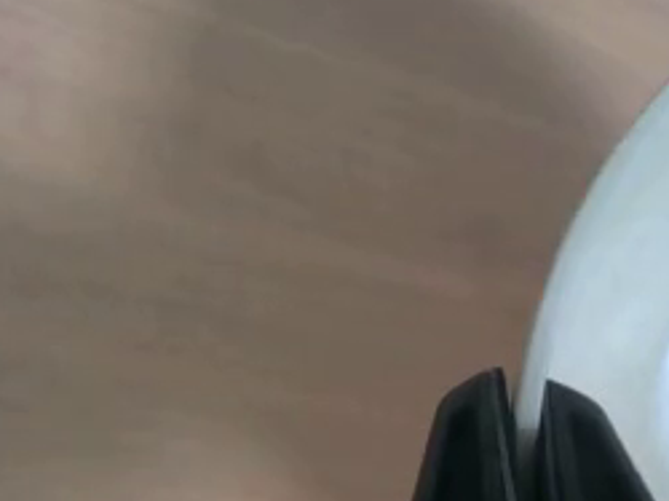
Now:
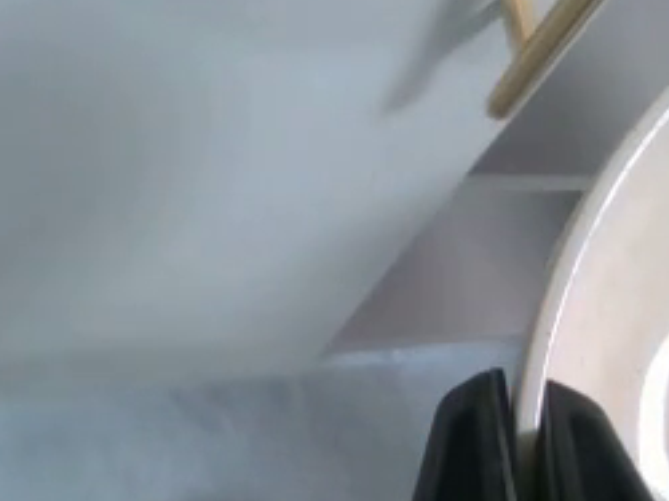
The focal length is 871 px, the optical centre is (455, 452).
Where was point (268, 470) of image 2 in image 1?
out of view
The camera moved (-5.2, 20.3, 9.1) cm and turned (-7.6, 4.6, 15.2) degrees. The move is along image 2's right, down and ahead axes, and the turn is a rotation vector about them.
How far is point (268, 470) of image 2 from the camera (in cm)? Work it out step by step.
In image 1: out of view, so can't triangulate
Estimated depth ≈ 82.4 cm
